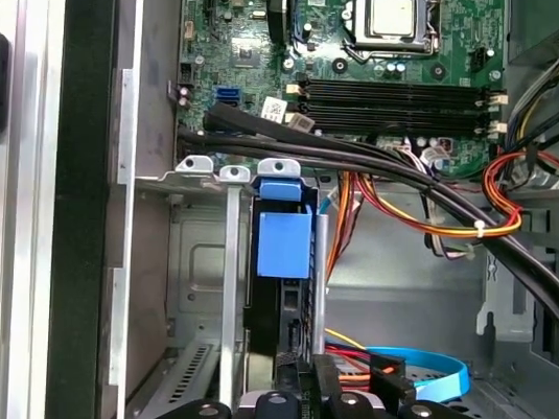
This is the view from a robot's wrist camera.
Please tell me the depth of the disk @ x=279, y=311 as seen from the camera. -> Approx. 173 millimeters.
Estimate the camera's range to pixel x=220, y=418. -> Approx. 101 millimeters.
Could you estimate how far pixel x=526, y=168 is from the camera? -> Approx. 286 millimeters.
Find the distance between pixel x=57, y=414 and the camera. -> Approx. 149 millimeters.
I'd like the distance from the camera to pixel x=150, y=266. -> Approx. 269 millimeters.
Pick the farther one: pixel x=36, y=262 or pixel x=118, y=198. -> Pixel x=36, y=262.
